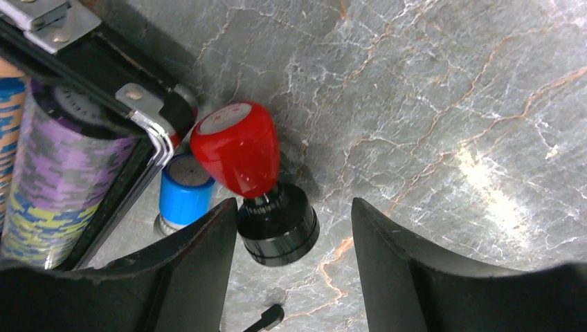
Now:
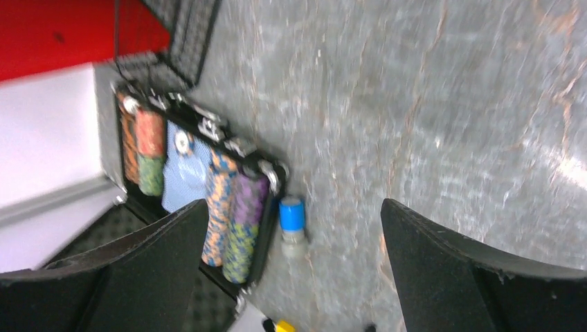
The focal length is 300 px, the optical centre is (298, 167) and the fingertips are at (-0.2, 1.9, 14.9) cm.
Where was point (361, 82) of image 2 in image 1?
out of view
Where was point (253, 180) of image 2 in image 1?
[95, 138]
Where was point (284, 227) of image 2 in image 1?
[167, 216]
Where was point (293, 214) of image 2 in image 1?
[191, 198]
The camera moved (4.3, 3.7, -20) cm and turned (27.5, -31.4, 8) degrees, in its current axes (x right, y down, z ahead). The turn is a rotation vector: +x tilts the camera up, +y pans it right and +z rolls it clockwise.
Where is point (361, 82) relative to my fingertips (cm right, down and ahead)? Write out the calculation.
In image 1: out of view, so can't triangulate
Estimated depth ≈ 26.5 cm
Right of the camera = (x - centre x) × depth / focal length = (361 - 298) × 26.5 / 300 = 5.6 cm
Down from the camera = (y - centre y) × depth / focal length = (82 - 167) × 26.5 / 300 = -7.5 cm
From the fingertips = (right, down, depth) - fingertips = (5.6, -7.5, 26.5) - (-0.2, 1.9, 14.9) = (5.8, -9.4, 11.6) cm
If I closed now, would that point be between the fingertips? no
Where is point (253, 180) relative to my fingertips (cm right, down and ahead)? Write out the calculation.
In image 1: (95, 138)
Lens distortion: small
Without the rotation = (95, 138) rotated by (-27.5, 31.4, -8) degrees = (287, 299)
Parallax in y = 299 - 180 = 119 px
Pixels from centre = 299 - 167 = 132 px
Depth = (focal length × move down - pixels from centre × move ahead) / parallax = (300 × 3.7 - 132 × (-20)) / 119 = (1110 - (-2640)) / 119 = 3750 / 119 = 31.5 cm
Right of the camera = (x - centre x) × depth / focal length = (253 - 298) × 31.5 / 300 = -4.7 cm
Down from the camera = (y - centre y) × depth / focal length = (180 - 167) × 31.5 / 300 = 1.4 cm
From the fingertips = (right, down, depth) - fingertips = (-4.7, 1.4, 31.5) - (-0.2, 1.9, 14.9) = (-4.5, -0.5, 16.6) cm
If I closed now, would that point be between the fingertips? no
